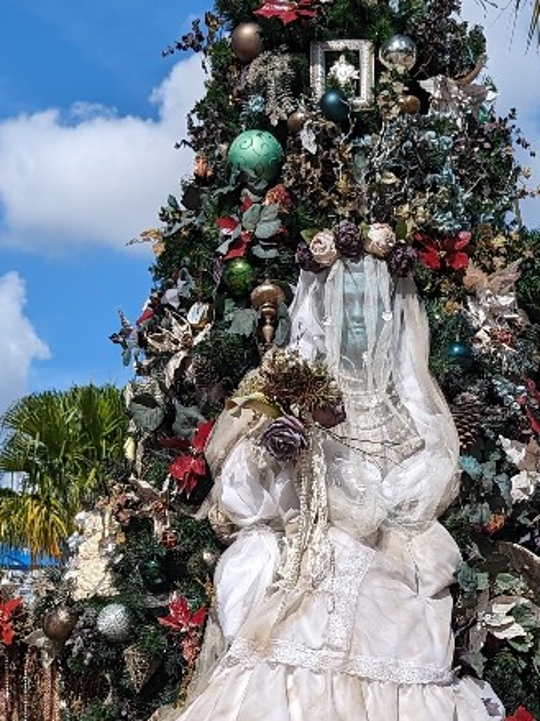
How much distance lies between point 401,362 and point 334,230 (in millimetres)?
442

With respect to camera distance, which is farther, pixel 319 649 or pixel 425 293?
pixel 425 293

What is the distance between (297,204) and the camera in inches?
186

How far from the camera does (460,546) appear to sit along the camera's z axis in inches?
173

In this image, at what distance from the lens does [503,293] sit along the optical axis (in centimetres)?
472

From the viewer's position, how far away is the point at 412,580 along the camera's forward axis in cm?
415

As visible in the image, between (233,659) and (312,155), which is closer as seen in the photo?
(233,659)

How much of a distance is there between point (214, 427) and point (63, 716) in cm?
106

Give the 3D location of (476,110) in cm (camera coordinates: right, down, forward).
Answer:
(69, -82, 499)

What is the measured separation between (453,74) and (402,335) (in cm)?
106

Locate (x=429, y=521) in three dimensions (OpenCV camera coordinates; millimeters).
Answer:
(468, 471, 4277)

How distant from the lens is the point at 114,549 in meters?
4.72

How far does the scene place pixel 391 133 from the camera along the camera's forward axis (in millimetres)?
4774

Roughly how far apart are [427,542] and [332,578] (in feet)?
1.07

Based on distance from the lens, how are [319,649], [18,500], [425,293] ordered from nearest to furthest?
1. [319,649]
2. [425,293]
3. [18,500]

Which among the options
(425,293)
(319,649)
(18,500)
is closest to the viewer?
(319,649)

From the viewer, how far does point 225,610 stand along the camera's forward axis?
13.9ft

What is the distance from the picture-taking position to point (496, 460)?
4.47 meters

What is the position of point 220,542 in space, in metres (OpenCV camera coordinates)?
(-0.15, 0.56, 4.52)

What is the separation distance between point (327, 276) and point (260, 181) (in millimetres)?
430

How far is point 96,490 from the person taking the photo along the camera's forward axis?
5.04 meters

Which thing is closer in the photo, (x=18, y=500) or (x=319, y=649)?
(x=319, y=649)

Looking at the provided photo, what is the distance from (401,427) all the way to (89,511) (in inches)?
47.6
